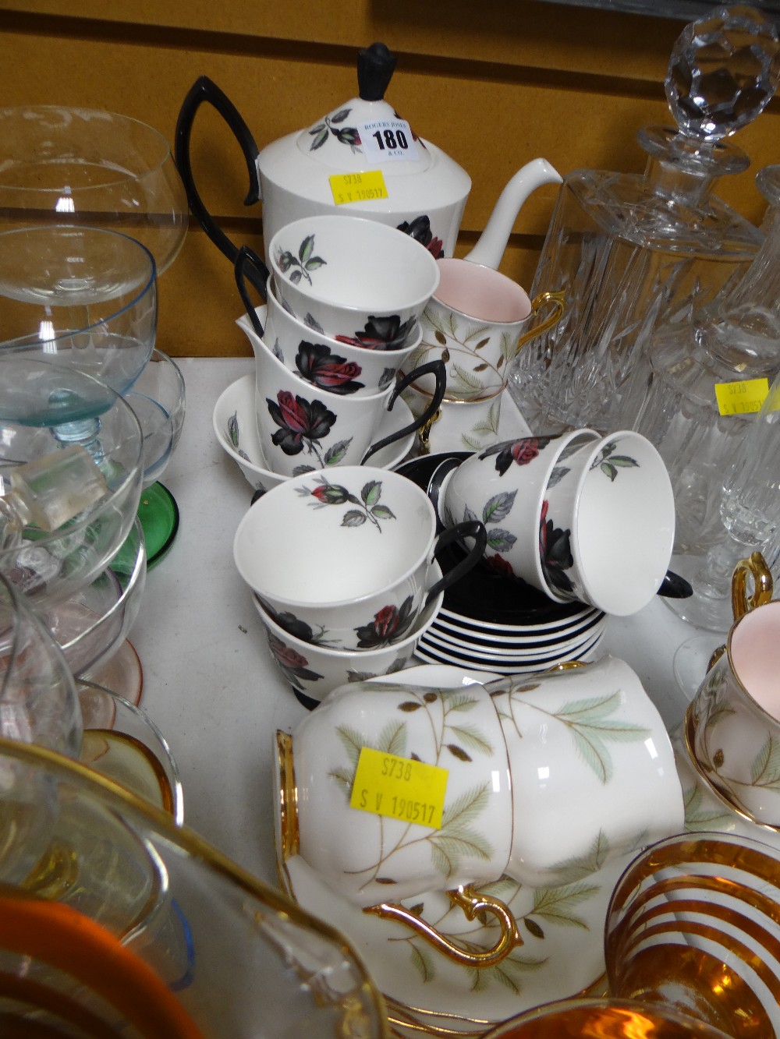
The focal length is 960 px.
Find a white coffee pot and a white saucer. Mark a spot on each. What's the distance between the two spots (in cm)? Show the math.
White coffee pot: at (356, 168), depth ≈ 48.1 cm
White saucer: at (454, 984), depth ≈ 34.1 cm
Offset across the image ≈ 34.5 cm
Depth offset = 48.1 - 34.1 = 14.0 cm
Total distance = √(offset across the image² + depth offset²) = √(34.5² + 14.0²) = 37.2 cm
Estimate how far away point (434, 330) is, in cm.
51.1
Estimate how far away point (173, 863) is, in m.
0.206
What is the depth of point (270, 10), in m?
0.507
